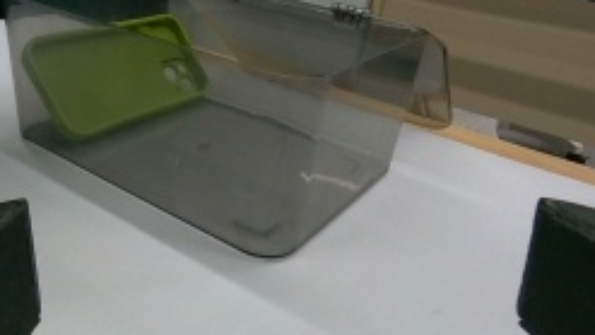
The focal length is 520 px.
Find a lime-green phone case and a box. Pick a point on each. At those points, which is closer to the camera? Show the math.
Lime-green phone case: pixel (116, 73), depth ~ 28.2 cm
Box: pixel (266, 186), depth ~ 25.2 cm
Compare the depths: 25.2 < 28.2
Answer: box
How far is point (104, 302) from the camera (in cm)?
23.4
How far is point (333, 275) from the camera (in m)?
0.267
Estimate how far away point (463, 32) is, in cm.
137.3
